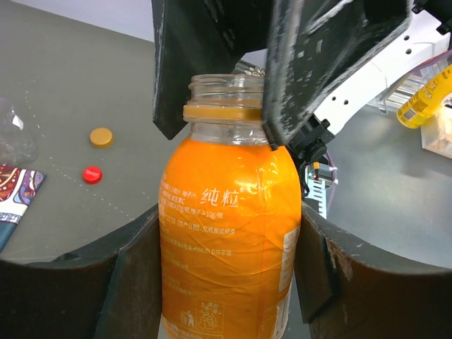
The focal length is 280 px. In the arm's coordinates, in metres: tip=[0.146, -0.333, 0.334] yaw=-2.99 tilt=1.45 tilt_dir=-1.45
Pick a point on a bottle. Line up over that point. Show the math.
Bottle: pixel (229, 194)
Spot straight below the gripper: (231, 205)
Error right in the picture ≈ -0.010 m
Error up in the picture ≈ -0.020 m, ignoring height (the point only appears above the landing spot because of the viewpoint)
Picture right, in the arm's axes = (cos(yaw), sin(yaw)) = (cos(-2.99), sin(-2.99)) = (-0.989, -0.151)
Picture up, in the arm's axes = (-sin(yaw), cos(yaw)) = (0.151, -0.989)
Move = error right · picture right + error up · picture up = -0.010 · (-0.989, -0.151) + (-0.020) · (0.151, -0.989) = (0.007, 0.021) m
Target = tip + move = (0.146, -0.333) + (0.007, 0.021) = (0.153, -0.312) m
Distance to move = √(0.007² + 0.021²) = 0.022 m
Lined up before moving (within 0.02 m)? 0.022 ≥ 0.02, so no
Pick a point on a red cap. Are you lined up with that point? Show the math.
Red cap: pixel (92, 173)
Spot straight below the gripper: (231, 205)
Error right in the picture ≈ -0.186 m
Error up in the picture ≈ 0.181 m
Picture right, in the arm's axes = (cos(yaw), sin(yaw)) = (cos(-2.99), sin(-2.99)) = (-0.989, -0.151)
Picture up, in the arm's axes = (-sin(yaw), cos(yaw)) = (0.151, -0.989)
Move = error right · picture right + error up · picture up = -0.186 · (-0.989, -0.151) + 0.181 · (0.151, -0.989) = (0.211, -0.151) m
Target = tip + move = (0.146, -0.333) + (0.211, -0.151) = (0.357, -0.484) m
Distance to move = √(0.211² + (-0.151)²) = 0.259 m
Lined up (within 0.02 m)? 0.259 ≥ 0.02, so no
